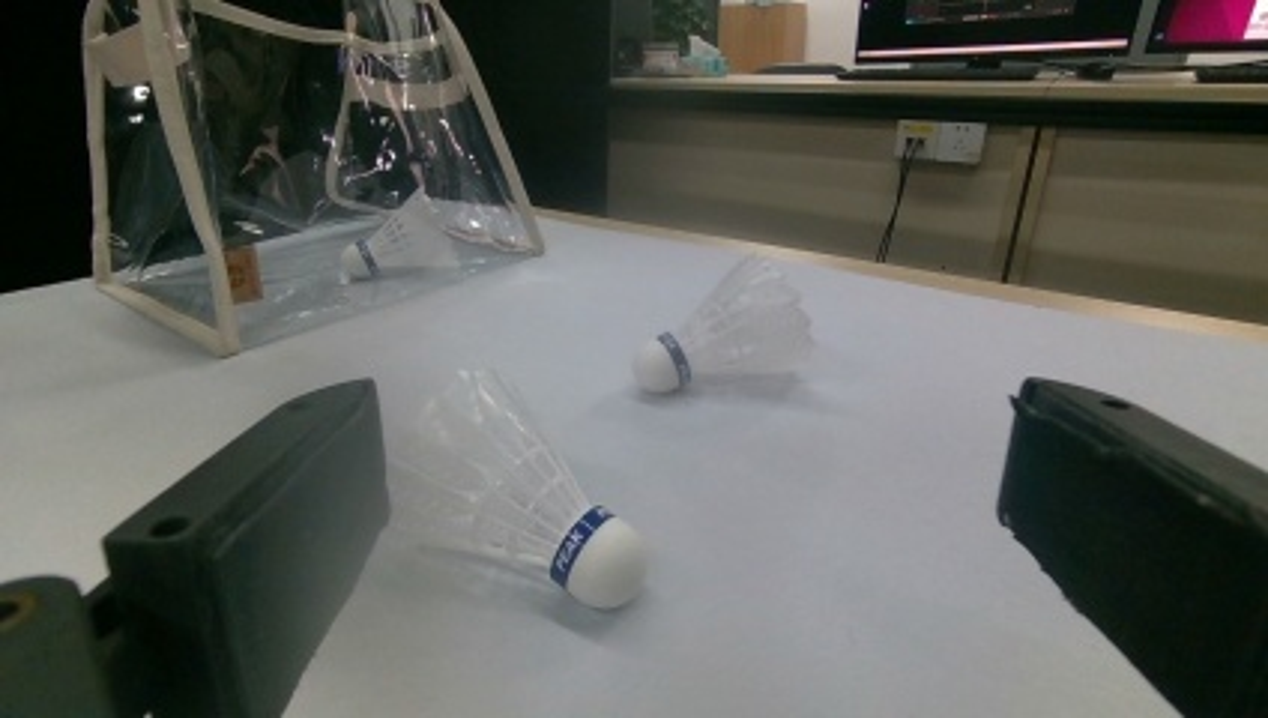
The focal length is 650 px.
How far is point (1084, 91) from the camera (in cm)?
111.0
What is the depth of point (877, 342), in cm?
35.8
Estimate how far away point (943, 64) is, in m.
1.560
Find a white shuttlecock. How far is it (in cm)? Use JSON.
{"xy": [743, 336], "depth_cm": 30.2}
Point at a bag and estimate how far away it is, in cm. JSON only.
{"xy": [309, 192], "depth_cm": 42.2}
